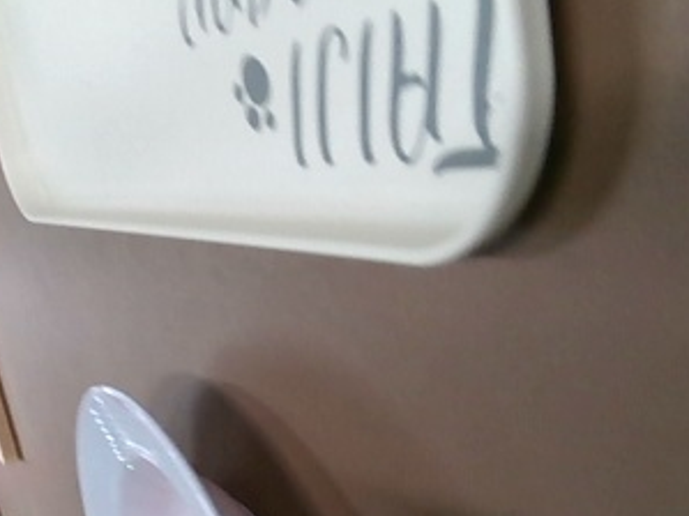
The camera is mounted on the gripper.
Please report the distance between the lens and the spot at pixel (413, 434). Its depth is about 21.5 cm.
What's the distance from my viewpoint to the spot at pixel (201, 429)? Maybe 33.9 cm.
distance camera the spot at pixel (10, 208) It's about 53.7 cm away.
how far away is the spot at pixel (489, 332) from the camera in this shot 18.3 cm from the camera.
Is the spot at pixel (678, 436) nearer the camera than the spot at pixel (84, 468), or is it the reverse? The spot at pixel (678, 436), it seems.
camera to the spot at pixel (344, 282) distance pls That's 22.6 cm.
